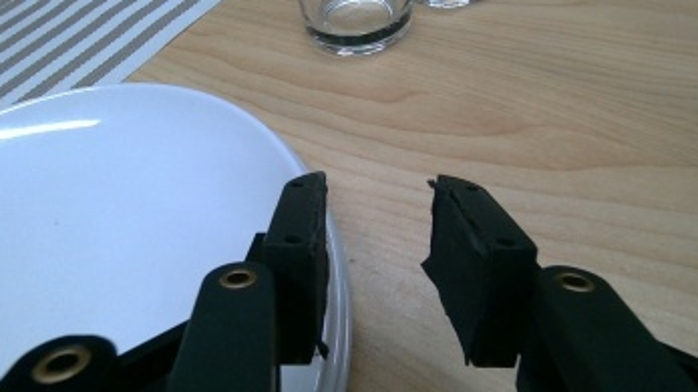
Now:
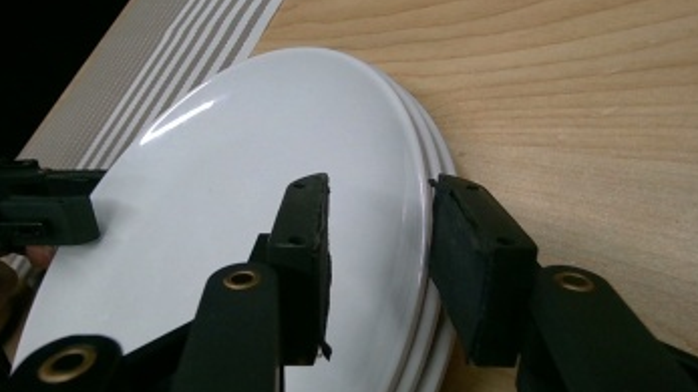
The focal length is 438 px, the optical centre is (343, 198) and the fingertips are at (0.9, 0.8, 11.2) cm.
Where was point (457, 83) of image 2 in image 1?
[359, 185]
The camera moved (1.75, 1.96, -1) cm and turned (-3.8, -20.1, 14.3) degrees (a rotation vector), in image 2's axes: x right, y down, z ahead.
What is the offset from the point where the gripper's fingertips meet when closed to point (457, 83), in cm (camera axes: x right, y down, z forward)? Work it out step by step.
In image 1: (359, 185)
Lens distortion: small
Without the rotation = (359, 185) rotated by (3.8, 20.1, -14.3) degrees = (512, 130)
Disparity in x = 512 − 457 = 55 px
Pixels from centre = 512 − 343 = 169 px
Depth = (focal length × move right − pixels from centre × move ahead) / disparity = (438 × 1.75 − 169 × (-1)) / 55 = (766.5 − (-169)) / 55 = 935.5 / 55 = 17.0 cm
Right of the camera = (x − centre x) × depth / focal length = (457 − 343) × 17.0 / 438 = 4.4 cm
Down from the camera = (y − centre y) × depth / focal length = (83 − 198) × 17.0 / 438 = -4.5 cm
From the fingertips = (right, down, depth) − fingertips = (4.4, -4.5, 17.0) − (0.9, 0.8, 11.2) = (3.5, -5.3, 5.8) cm
Would closing now pinch that exact spot? no
